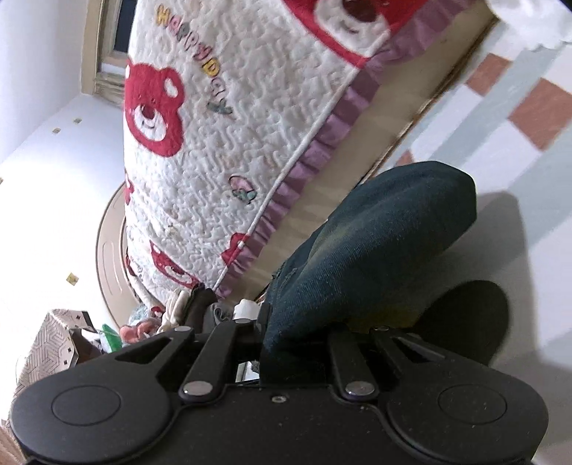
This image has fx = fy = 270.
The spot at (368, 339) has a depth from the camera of 0.082 m.
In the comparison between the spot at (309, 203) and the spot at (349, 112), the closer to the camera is the spot at (349, 112).
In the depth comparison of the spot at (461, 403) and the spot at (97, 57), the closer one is the spot at (461, 403).
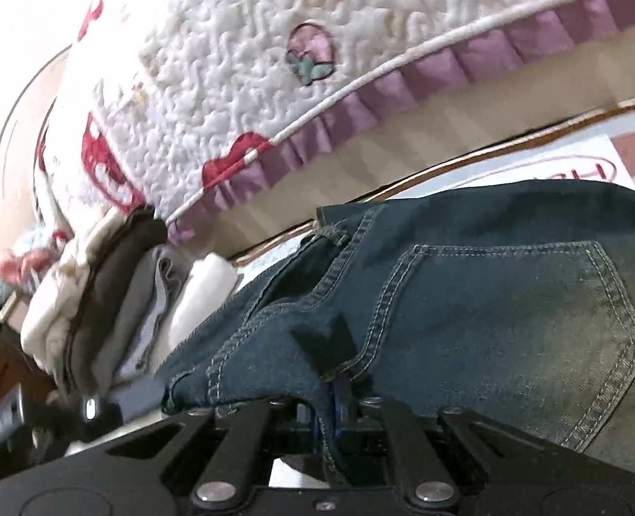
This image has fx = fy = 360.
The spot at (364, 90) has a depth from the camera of 0.377 m.
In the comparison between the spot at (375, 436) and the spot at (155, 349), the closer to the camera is the spot at (375, 436).
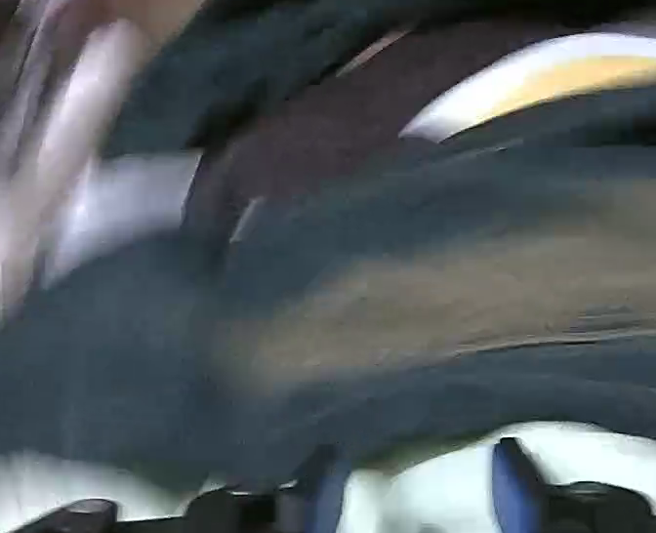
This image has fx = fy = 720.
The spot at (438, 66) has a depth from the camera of 0.420 m.
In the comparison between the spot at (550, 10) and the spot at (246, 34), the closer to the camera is the spot at (550, 10).
